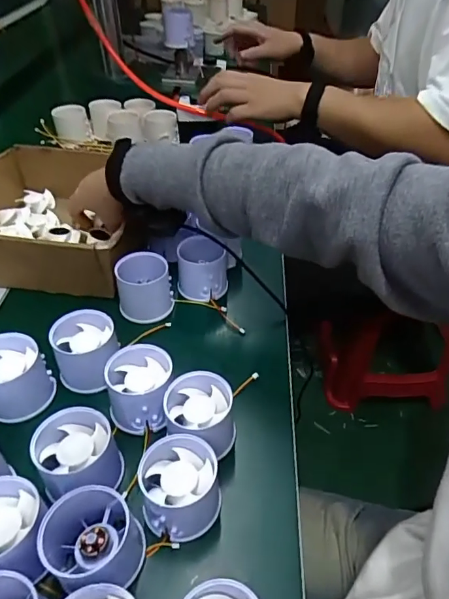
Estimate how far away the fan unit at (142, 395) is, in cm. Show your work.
Edges: (138, 343), (138, 435)
Real span ≈ 7.5 cm
Apparent span = 435 − 343 = 92 px
Focal length ≈ 460 px
Distance from the camera = focal length × real span / apparent span = 460 × 7.5 / 92 = 37.5 cm
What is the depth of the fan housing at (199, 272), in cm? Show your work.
Edges: (202, 235), (202, 301)
Real span ≈ 7.1 cm
Apparent span = 301 − 235 = 66 px
Distance from the camera = focal length × real span / apparent span = 460 × 7.1 / 66 = 49.5 cm
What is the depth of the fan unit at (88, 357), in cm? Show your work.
Edges: (84, 309), (84, 394)
Real span ≈ 7.5 cm
Apparent span = 394 − 309 = 85 px
Distance from the camera = focal length × real span / apparent span = 460 × 7.5 / 85 = 40.6 cm
